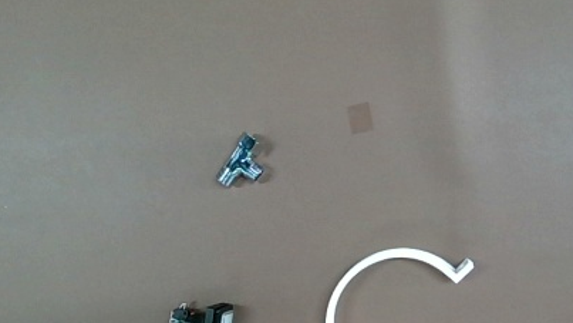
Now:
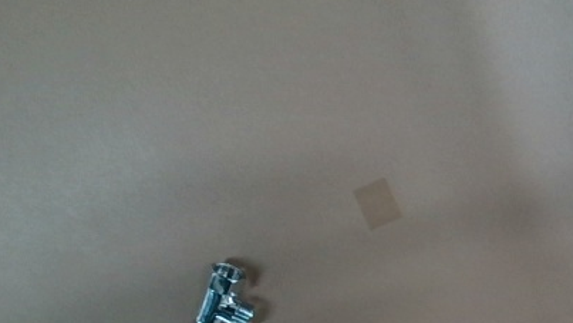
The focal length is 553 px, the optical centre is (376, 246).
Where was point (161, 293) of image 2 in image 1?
[202, 148]
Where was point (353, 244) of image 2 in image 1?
[339, 140]
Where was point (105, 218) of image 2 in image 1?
[180, 89]
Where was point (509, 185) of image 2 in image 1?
[444, 123]
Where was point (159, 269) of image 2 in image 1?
[206, 131]
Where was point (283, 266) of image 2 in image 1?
[289, 146]
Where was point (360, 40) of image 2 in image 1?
[371, 15]
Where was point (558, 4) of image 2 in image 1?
[490, 22]
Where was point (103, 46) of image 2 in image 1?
out of view
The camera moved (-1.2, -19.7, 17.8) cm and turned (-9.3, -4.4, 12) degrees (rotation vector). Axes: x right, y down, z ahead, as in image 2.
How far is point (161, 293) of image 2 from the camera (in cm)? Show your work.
In image 1: (202, 148)
Lens distortion: small
Corrected for the turn = (202, 148) rotated by (9.3, 4.4, -12) degrees = (216, 91)
Parallax in y = 91 - 293 = -202 px
Pixels from centre = 91 - 246 = -155 px
Depth = (focal length * move down - pixels from centre * move ahead) / parallax = (553 * (-19.7) - (-155) * 17.8) / (-202) = (-10894.1 - (-2759)) / (-202) = -8135.1 / (-202) = 40.3 cm
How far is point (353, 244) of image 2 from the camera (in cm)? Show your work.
In image 1: (339, 140)
Lens distortion: small
Corrected for the turn = (339, 140) rotated by (9.3, 4.4, -12) degrees = (349, 50)
Parallax in y = 50 - 244 = -194 px
Pixels from centre = 50 - 246 = -196 px
Depth = (focal length * move down - pixels from centre * move ahead) / parallax = (553 * (-19.7) - (-196) * 17.8) / (-194) = (-10894.1 - (-3488.8)) / (-194) = -7405.3 / (-194) = 38.2 cm
